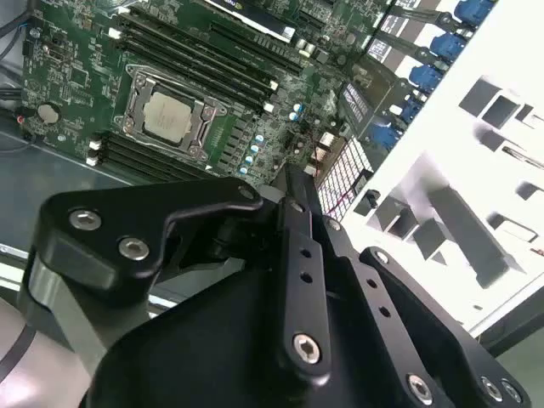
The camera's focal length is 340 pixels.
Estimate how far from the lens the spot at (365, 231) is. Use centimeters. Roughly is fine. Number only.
43
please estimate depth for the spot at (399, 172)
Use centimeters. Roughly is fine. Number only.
20
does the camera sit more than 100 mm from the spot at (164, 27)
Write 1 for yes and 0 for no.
1
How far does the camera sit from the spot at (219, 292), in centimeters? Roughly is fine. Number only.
8
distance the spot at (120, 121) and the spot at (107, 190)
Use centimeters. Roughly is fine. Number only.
29
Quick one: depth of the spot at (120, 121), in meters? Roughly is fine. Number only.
0.35
